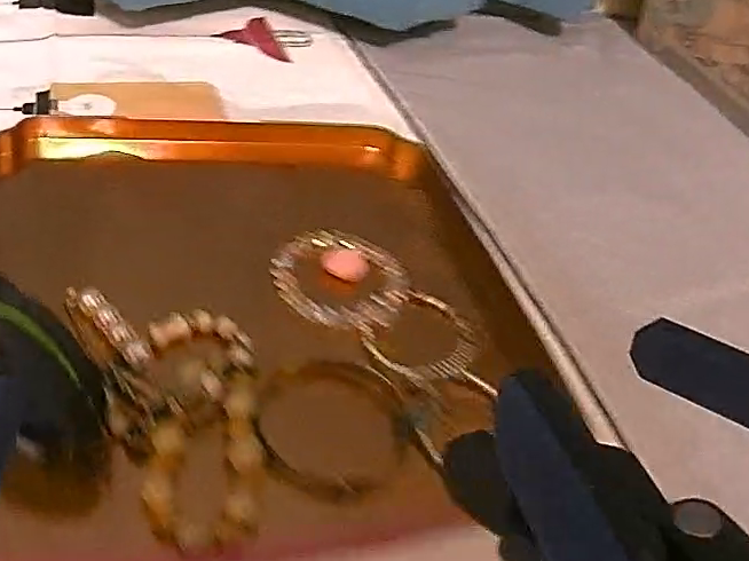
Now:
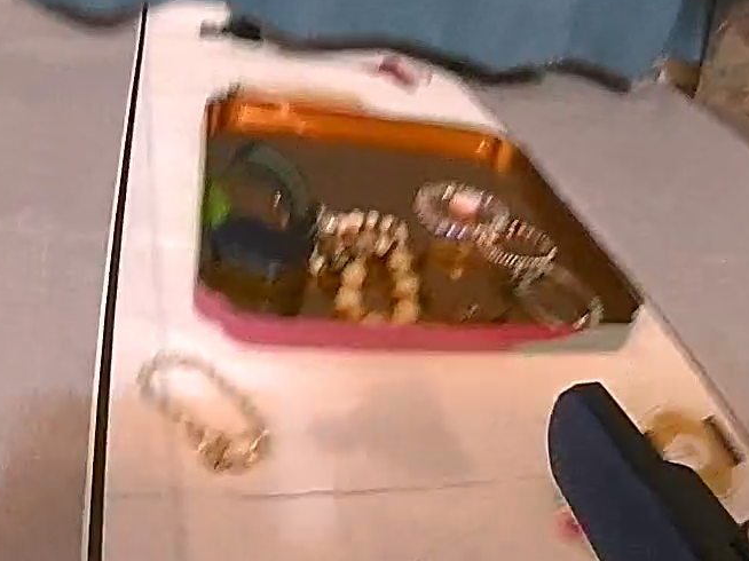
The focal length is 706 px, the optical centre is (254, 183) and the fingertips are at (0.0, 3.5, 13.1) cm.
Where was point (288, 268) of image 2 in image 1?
[70, 446]
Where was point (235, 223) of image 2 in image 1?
out of view
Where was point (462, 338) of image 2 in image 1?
[322, 535]
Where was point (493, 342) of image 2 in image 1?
[367, 538]
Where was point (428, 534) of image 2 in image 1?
out of view
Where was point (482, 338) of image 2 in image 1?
[352, 532]
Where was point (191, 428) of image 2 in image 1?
out of view
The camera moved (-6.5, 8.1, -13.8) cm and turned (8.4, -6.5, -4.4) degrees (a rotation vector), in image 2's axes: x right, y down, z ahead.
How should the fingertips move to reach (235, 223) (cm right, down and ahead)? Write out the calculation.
Match in image 1: out of view, so can't triangulate
Depth: about 36.9 cm
Right of the camera = (x - centre x) * depth / focal length = (235 - 254) * 36.9 / 706 = -1.0 cm
Down from the camera = (y - centre y) * depth / focal length = (223 - 183) * 36.9 / 706 = 2.1 cm
From the fingertips = (right, down, depth) - fingertips = (-1.0, 2.1, 36.9) - (0.0, 3.5, 13.1) = (-1.0, -1.4, 23.8) cm
Between the fingers? no
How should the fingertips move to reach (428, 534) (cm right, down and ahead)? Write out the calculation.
Match in image 1: out of view, so can't triangulate
Depth: about 24.0 cm
Right of the camera: about 6.7 cm
Down from the camera: about 13.4 cm
From the fingertips = (right, down, depth) - fingertips = (6.7, 13.4, 24.0) - (0.0, 3.5, 13.1) = (6.7, 9.9, 10.9) cm
Between the fingers? no
